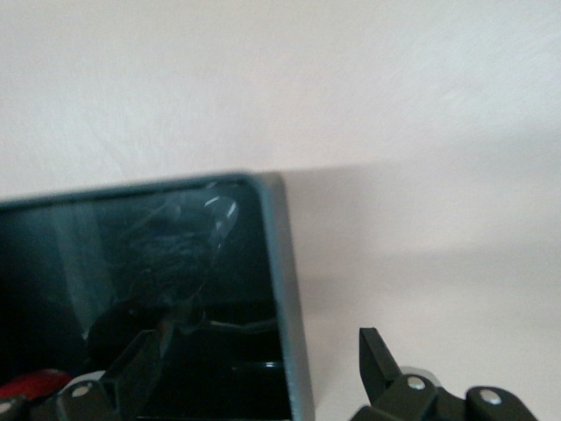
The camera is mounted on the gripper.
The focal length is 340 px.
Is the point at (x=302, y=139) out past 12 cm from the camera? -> Yep.
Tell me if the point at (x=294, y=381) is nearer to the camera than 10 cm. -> Nope.
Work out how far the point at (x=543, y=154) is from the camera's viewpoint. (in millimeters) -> 228 mm.
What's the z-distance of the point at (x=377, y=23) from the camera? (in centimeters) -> 22.9 cm.
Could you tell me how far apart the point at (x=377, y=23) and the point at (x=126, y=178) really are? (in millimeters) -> 223 mm.
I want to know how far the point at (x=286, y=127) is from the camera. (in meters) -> 0.253 m.
